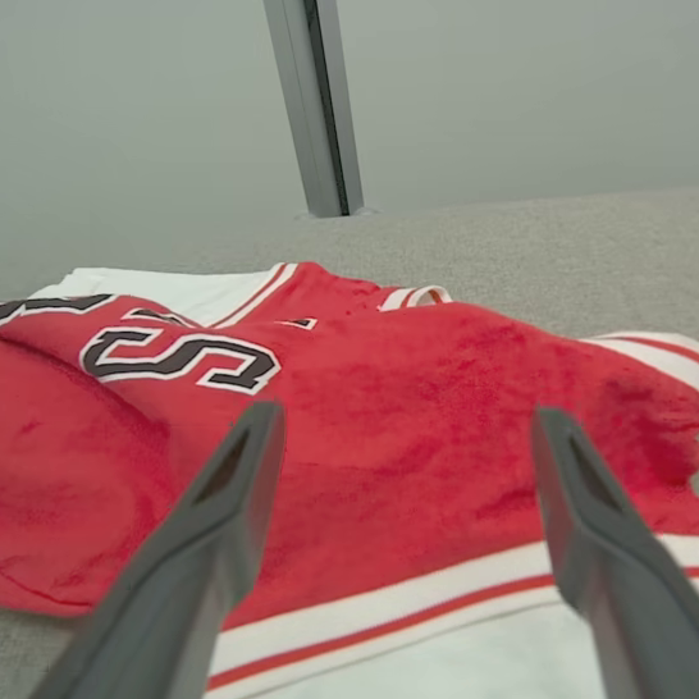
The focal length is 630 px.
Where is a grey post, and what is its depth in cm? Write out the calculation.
Position in the image: (309, 77)
Opposite edges: (279, 79), (345, 65)
Size in the image = sqrt((345 - 279)^2 + (79 - 65)^2) = 67 px
Physical size: about 6.6 cm
Distance = focal length * physical size / size in the image = 630 * 6.6 / 67 = 62.1 cm
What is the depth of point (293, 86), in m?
0.617
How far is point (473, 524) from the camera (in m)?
0.178
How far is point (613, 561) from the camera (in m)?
0.077
